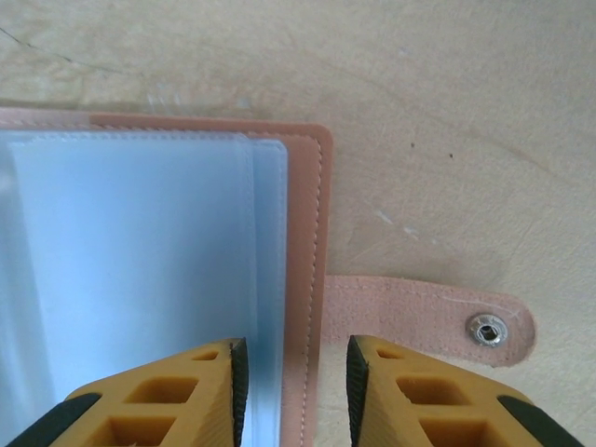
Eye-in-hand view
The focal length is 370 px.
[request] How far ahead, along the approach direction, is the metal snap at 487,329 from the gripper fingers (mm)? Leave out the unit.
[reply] 21
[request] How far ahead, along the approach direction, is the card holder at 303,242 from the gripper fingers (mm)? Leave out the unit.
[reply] 18
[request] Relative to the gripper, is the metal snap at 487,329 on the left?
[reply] no
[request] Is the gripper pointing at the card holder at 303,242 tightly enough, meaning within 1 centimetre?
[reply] no
